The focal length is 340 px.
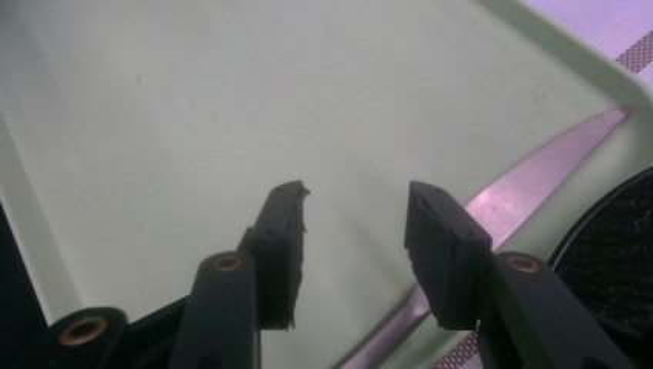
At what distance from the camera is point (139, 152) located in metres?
0.18

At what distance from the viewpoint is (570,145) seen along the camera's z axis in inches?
5.78

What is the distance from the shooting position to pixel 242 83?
0.615ft

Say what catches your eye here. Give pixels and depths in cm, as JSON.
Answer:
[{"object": "knife", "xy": [530, 180], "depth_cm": 14.5}]

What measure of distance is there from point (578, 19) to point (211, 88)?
197 millimetres

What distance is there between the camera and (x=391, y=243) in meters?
0.15

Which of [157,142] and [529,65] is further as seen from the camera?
[157,142]

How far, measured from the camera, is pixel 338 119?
0.17 meters

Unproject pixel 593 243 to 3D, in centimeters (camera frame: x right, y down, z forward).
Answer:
(9.5, 2.1, 11.8)

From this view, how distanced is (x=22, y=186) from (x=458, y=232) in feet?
0.75

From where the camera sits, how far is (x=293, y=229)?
0.08 m

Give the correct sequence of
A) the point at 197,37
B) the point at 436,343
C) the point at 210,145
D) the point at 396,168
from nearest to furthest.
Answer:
the point at 436,343 → the point at 396,168 → the point at 210,145 → the point at 197,37

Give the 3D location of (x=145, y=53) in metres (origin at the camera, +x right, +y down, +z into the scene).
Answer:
(-0.111, -0.081, 0.205)

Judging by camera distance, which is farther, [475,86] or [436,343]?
[475,86]

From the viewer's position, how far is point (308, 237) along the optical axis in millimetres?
156

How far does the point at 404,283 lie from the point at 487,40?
13.0 cm

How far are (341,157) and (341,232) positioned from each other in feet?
0.12

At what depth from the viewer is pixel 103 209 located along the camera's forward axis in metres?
0.18
